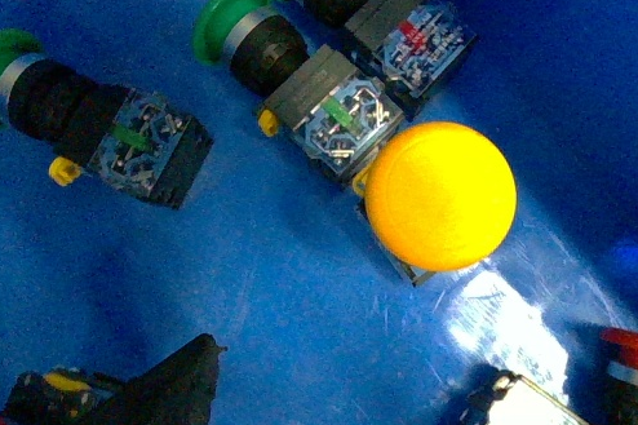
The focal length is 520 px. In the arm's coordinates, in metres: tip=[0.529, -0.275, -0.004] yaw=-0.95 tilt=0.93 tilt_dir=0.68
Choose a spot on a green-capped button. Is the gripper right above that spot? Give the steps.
Green-capped button: pixel (246, 26)
Going straight down, the gripper lands at: (418, 410)
Error right in the image ≈ -0.060 m
Error up in the image ≈ 0.121 m
Image right, in the arm's axes = (cos(yaw), sin(yaw)) = (cos(-0.95), sin(-0.95)) = (0.582, -0.813)
Image up, in the arm's axes = (-sin(yaw), cos(yaw)) = (0.813, 0.582)
Move = error right × image right + error up × image up = -0.060 × (0.582, -0.813) + 0.121 × (0.813, 0.582) = (0.063, 0.119) m
New position = tip + move = (0.529, -0.275) + (0.063, 0.119) = (0.592, -0.156) m
Length of the move = √(0.063² + 0.119²) = 0.135 m
Lined up (within 0.02 m)? 0.135 ≥ 0.02, so no
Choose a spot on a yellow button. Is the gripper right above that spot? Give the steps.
Yellow button: pixel (439, 196)
Going straight down, the gripper lands at: (418, 410)
Error right in the image ≈ 0.005 m
Error up in the image ≈ 0.041 m
Image right, in the arm's axes = (cos(yaw), sin(yaw)) = (cos(-0.95), sin(-0.95)) = (0.582, -0.813)
Image up, in the arm's axes = (-sin(yaw), cos(yaw)) = (0.813, 0.582)
Move = error right × image right + error up × image up = 0.005 × (0.582, -0.813) + 0.041 × (0.813, 0.582) = (0.036, 0.020) m
New position = tip + move = (0.529, -0.275) + (0.036, 0.020) = (0.565, -0.255) m
Length of the move = √(0.036² + 0.020²) = 0.041 m
Lined up (within 0.02 m)? 0.041 ≥ 0.02, so no
